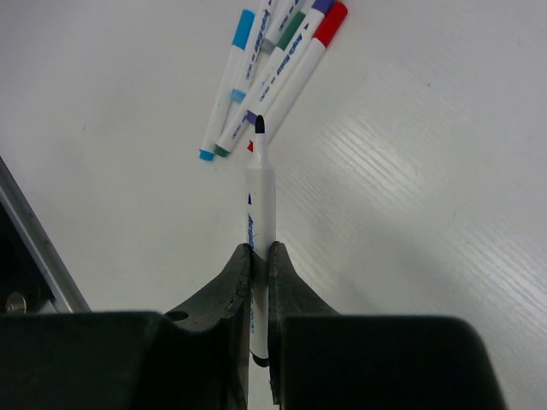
### Is the white-barrelled pen at (261, 201) less than 0.055 metres away from where the picture was taken? (yes/no)
No

### The white-barrelled pen at (261, 201) is how far from the surface at (493, 344)?
approx 0.164 metres

### What's the distance to the surface at (474, 72) from the camera position?
The camera is 0.206 metres from the surface at (474, 72).

### How much distance separates the camera from the surface at (493, 344)?
It's 0.191 metres away.

### how far is the surface at (492, 336) from the surface at (484, 26) in real life
I'd say 0.186 metres.

### How far is the surface at (446, 209) from where the picture was taken?
It's about 0.206 metres away.

